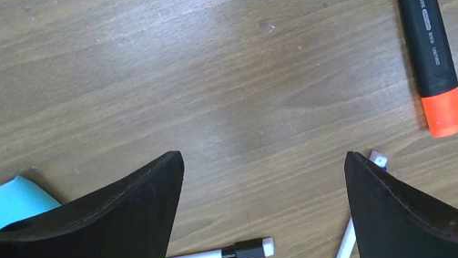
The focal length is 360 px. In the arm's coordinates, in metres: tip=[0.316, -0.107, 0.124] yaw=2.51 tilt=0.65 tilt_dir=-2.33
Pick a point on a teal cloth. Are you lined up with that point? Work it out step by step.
Teal cloth: pixel (17, 201)
Going straight down, the gripper lands at: (255, 106)
Error right in the picture ≈ -0.160 m
Error up in the picture ≈ -0.057 m
Picture right, in the arm's axes = (cos(yaw), sin(yaw)) = (cos(2.51), sin(2.51)) = (-0.807, 0.590)
Picture up, in the arm's axes = (-sin(yaw), cos(yaw)) = (-0.590, -0.807)
Move = error right * picture right + error up * picture up = -0.160 * (-0.807, 0.590) + (-0.057) * (-0.590, -0.807) = (0.163, -0.048) m
Target = tip + move = (0.316, -0.107) + (0.163, -0.048) = (0.479, -0.155) m
Distance to move = sqrt(0.163^2 + (-0.048)^2) = 0.170 m
Lined up (within 0.02 m)? 0.170 >= 0.02, so no
